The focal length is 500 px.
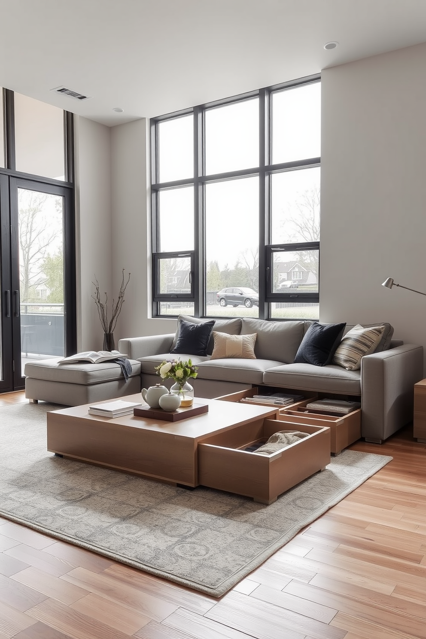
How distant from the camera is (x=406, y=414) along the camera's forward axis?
394 cm

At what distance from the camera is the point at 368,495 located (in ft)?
8.63

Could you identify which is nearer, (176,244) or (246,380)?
(246,380)

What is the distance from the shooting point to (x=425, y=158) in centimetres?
439

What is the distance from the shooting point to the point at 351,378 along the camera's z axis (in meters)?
3.68

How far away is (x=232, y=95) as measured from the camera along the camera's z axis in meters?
5.65

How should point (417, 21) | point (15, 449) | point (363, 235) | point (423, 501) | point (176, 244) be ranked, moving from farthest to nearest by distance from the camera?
1. point (176, 244)
2. point (363, 235)
3. point (417, 21)
4. point (15, 449)
5. point (423, 501)

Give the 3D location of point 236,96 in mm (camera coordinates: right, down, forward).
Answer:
(266, -2532, 5738)

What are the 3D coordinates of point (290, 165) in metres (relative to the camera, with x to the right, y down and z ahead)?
(0.81, -1.62, 5.32)

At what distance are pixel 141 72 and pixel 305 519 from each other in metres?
4.50

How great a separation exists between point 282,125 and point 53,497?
4.46m

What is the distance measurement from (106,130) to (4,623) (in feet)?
20.4

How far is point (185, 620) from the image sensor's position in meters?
1.56

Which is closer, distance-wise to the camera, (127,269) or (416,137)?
(416,137)

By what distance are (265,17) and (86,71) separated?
191 centimetres

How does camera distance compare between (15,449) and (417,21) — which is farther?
(417,21)

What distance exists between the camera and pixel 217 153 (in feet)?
19.6

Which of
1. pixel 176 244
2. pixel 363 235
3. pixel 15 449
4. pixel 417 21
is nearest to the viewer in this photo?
pixel 15 449

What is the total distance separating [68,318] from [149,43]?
11.1 ft

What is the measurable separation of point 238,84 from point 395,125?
1.76m

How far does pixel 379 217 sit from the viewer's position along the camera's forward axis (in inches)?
183

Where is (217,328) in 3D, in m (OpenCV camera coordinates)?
(0.05, 0.09, 5.24)

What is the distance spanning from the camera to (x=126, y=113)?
20.3 ft
